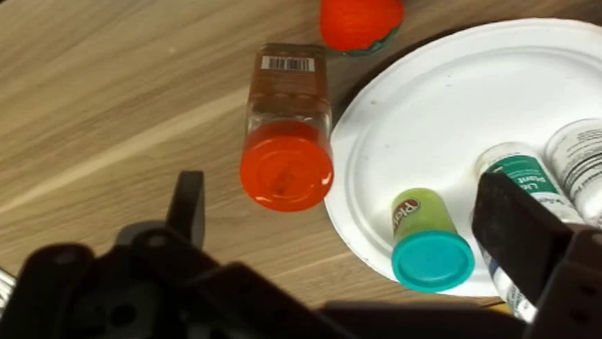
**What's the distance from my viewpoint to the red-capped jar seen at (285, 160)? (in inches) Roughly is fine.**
About 9 inches.

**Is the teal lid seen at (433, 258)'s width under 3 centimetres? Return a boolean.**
False

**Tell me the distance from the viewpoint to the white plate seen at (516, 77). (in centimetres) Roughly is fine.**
About 31 centimetres.

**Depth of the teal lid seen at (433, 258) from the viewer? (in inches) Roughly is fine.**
About 13 inches.

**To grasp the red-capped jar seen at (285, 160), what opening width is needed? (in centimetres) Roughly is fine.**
About 4 centimetres.

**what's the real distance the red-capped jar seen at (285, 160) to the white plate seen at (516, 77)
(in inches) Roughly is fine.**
About 7 inches.

